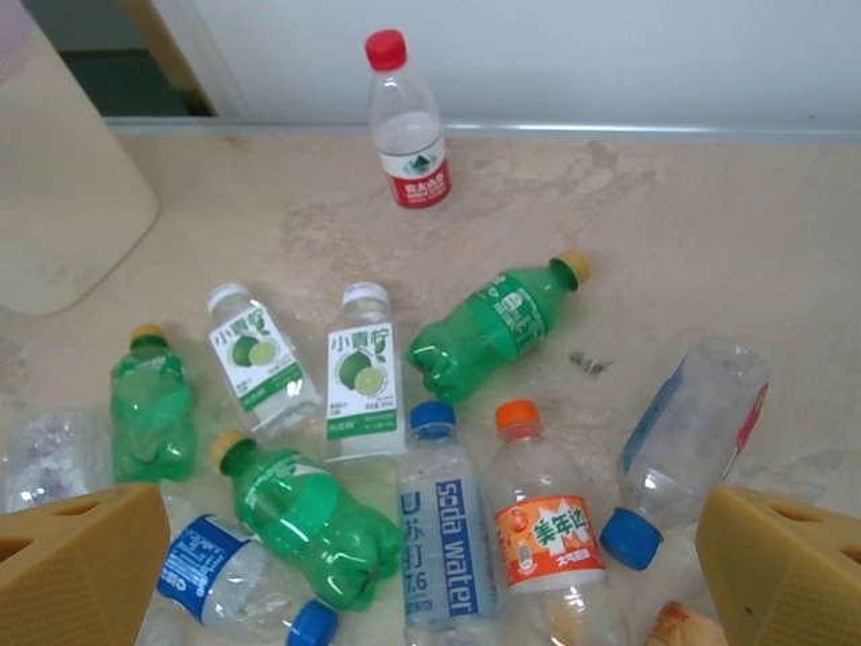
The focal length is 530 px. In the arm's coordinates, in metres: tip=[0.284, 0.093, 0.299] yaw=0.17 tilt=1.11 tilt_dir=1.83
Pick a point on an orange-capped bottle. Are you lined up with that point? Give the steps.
Orange-capped bottle: at (538, 518)
Going straight down, the gripper lands: below the image
Gap right in the image: about 0.021 m
Gap up in the image: about 0.059 m
Image right, in the arm's axes = (cos(yaw), sin(yaw)) = (cos(0.17), sin(0.17)) = (0.986, 0.169)
Image up, in the arm's axes = (-sin(yaw), cos(yaw)) = (-0.169, 0.986)
Move = gap right * image right + gap up * image up = 0.021 * (0.986, 0.169) + 0.059 * (-0.169, 0.986) = (0.011, 0.062) m
Target = tip + move = (0.284, 0.093) + (0.011, 0.062) = (0.295, 0.155) m
Length of the move = sqrt(0.011^2 + 0.062^2) = 0.063 m
Lined up (within 0.02 m)? 0.063 >= 0.02, so no
